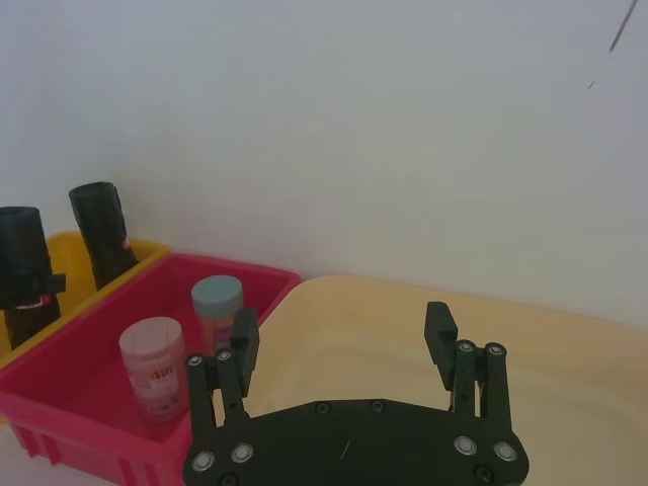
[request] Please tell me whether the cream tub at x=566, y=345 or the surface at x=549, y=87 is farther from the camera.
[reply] the cream tub at x=566, y=345
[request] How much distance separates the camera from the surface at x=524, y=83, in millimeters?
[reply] 305mm
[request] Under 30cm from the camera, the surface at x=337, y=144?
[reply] no
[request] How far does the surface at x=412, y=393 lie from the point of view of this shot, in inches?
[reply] 15in
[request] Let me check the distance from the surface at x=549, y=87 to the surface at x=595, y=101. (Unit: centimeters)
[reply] 3cm
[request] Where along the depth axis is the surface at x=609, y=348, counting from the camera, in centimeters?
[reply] 36cm
